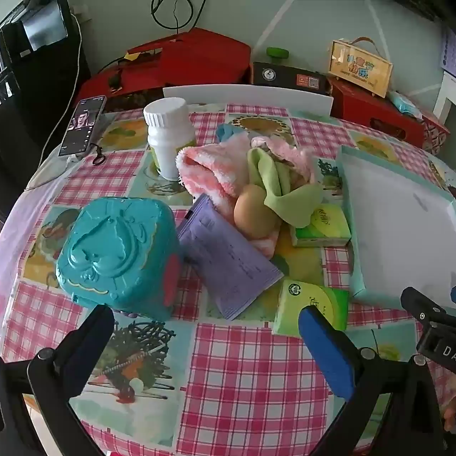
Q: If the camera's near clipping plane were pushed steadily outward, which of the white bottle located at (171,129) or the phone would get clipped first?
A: the white bottle
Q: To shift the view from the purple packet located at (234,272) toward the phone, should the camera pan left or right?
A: left
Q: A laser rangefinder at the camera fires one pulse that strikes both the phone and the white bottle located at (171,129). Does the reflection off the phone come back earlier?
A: no
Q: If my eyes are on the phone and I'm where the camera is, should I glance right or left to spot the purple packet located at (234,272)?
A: right
